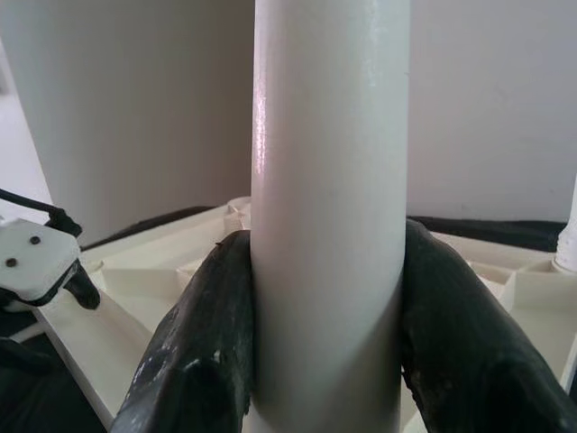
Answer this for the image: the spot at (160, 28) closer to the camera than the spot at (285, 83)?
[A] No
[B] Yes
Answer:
[A] No
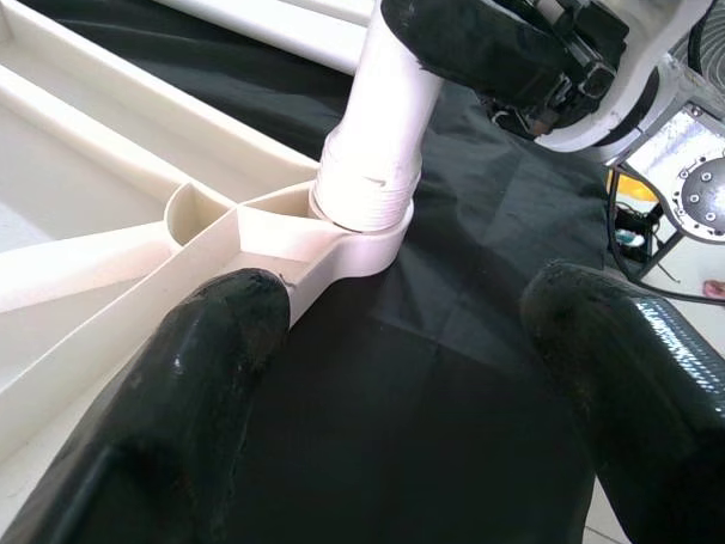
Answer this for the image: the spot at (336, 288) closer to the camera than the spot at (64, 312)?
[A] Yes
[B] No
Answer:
[B] No
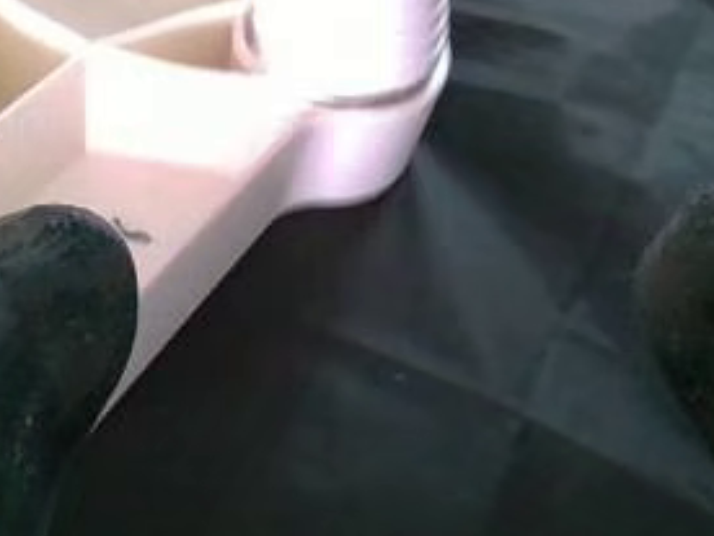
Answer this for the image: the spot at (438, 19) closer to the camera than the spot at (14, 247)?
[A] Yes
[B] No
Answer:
[B] No
